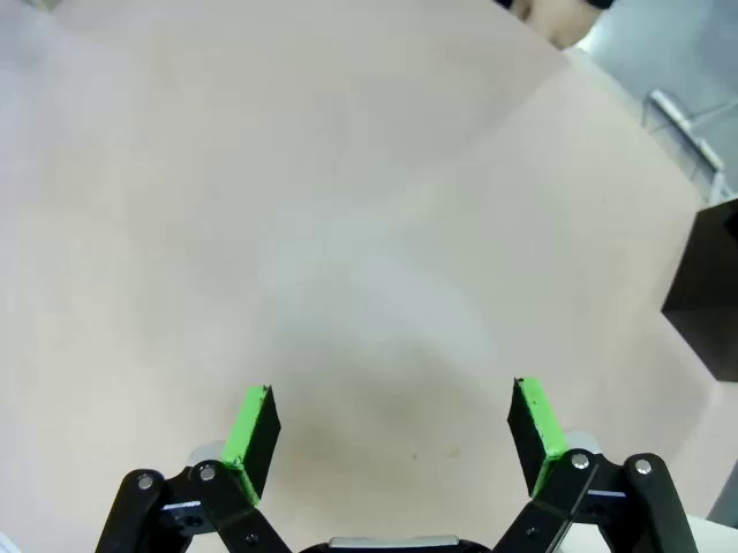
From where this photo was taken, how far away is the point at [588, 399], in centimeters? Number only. 26.3
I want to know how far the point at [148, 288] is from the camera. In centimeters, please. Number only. 23.5
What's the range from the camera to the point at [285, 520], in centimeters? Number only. 23.3
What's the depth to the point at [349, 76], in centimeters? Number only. 26.2
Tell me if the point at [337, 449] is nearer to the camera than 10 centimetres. no
